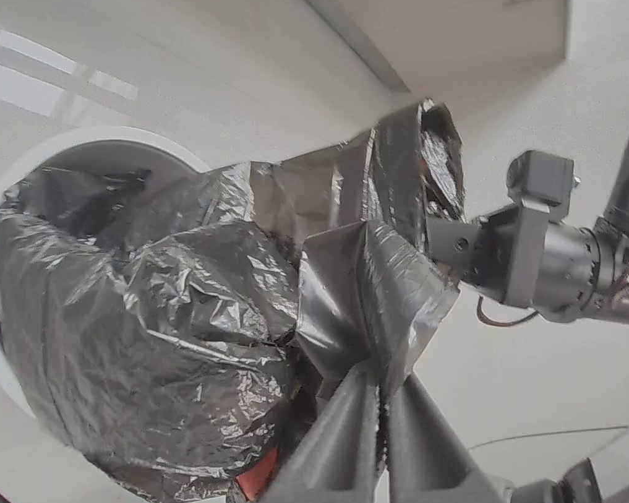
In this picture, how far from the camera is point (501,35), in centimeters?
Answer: 80.7 centimeters
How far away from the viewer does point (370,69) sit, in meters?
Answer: 1.178 meters
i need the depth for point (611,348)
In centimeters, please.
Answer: 74.4 centimeters
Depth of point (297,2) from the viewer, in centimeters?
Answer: 79.1 centimeters
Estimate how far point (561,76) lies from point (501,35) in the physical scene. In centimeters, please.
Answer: 30.7 centimeters
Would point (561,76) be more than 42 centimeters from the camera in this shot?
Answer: Yep
